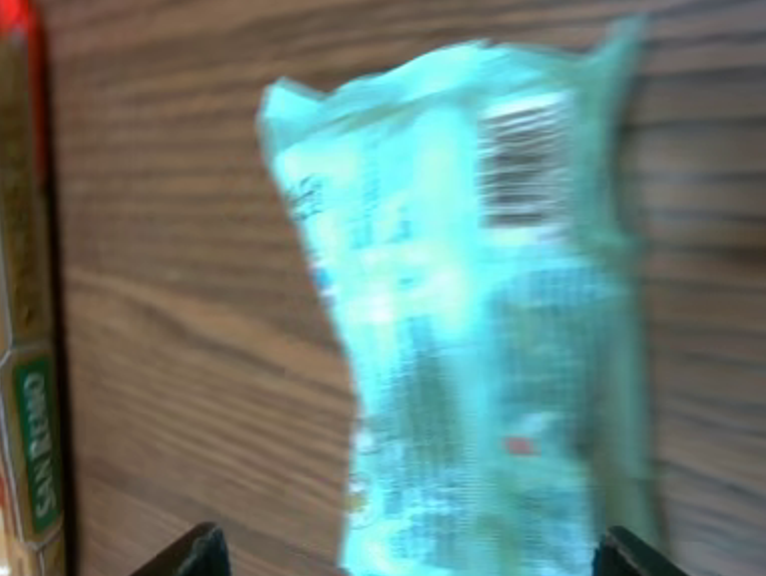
is the barcode over 3 centimetres wide
Reply YES or NO. NO
